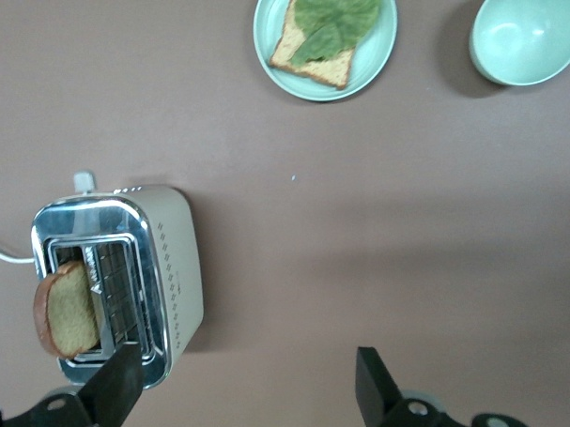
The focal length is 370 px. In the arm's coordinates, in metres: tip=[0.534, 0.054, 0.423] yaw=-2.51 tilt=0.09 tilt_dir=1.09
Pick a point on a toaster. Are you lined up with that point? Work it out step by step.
Toaster: pixel (132, 236)
Where the gripper would land: (288, 233)
Gap right in the image ≈ -0.172 m
Gap up in the image ≈ 0.023 m
Image right, in the arm's axes = (cos(yaw), sin(yaw)) = (cos(-2.51), sin(-2.51)) = (-0.807, -0.590)
Image up, in the arm's axes = (-sin(yaw), cos(yaw)) = (0.590, -0.807)
Move = gap right · image right + gap up · image up = -0.172 · (-0.807, -0.590) + 0.023 · (0.590, -0.807) = (0.152, 0.083) m
Target = tip + move = (0.534, 0.054) + (0.152, 0.083) = (0.686, 0.137) m
Length of the move = √(0.152² + 0.083²) = 0.173 m
Lined up (within 0.02 m)? 0.173 ≥ 0.02, so no
